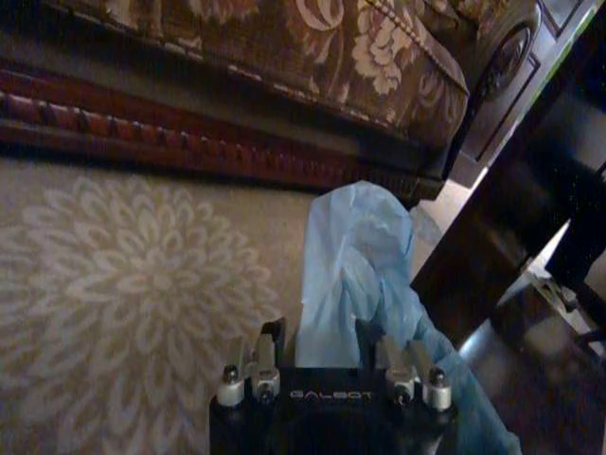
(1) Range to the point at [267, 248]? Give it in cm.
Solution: 72.8 cm.
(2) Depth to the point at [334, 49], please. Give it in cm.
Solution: 56.9 cm.
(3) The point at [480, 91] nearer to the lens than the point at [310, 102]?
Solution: No.
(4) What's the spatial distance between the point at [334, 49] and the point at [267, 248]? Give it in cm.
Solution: 35.5 cm.
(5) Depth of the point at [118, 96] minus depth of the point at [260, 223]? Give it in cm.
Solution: -28.3 cm.
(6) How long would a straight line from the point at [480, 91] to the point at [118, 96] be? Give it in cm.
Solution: 113.6 cm.
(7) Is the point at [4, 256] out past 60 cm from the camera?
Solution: No.
